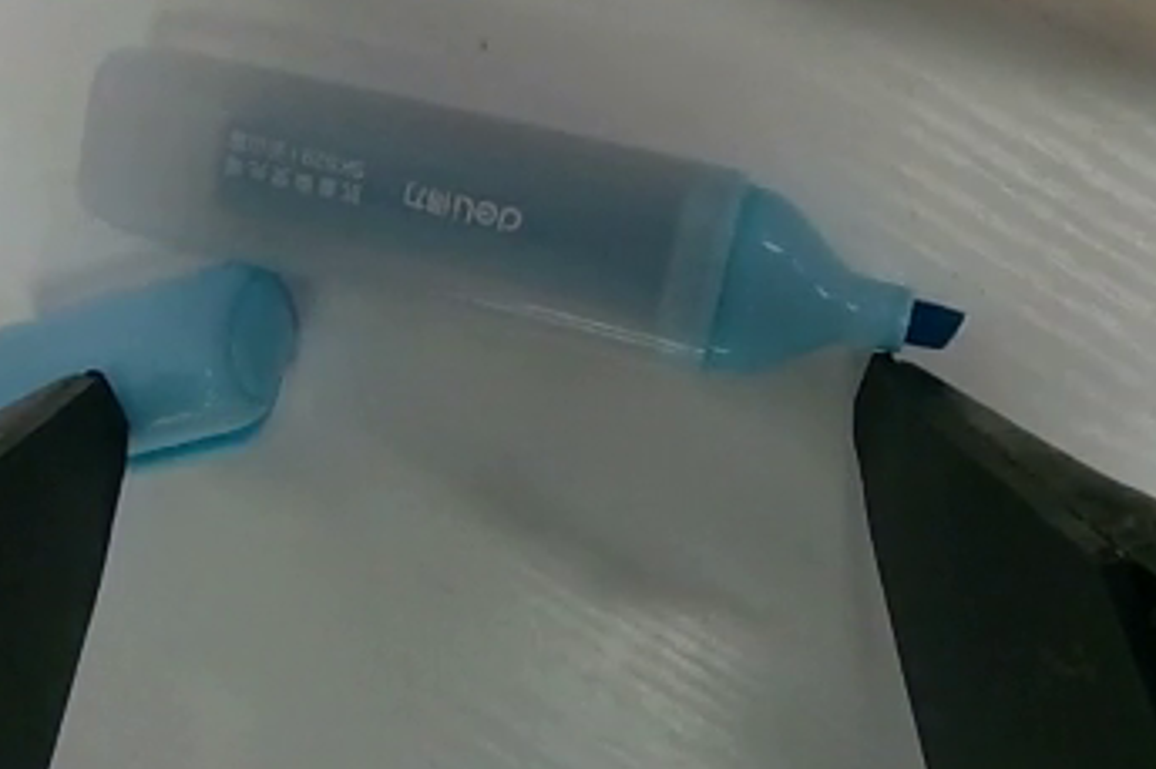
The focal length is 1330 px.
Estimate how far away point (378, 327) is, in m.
0.17
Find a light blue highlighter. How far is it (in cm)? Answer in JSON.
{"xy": [196, 350], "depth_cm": 15.8}
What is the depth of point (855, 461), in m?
0.15
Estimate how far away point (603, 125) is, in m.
0.16
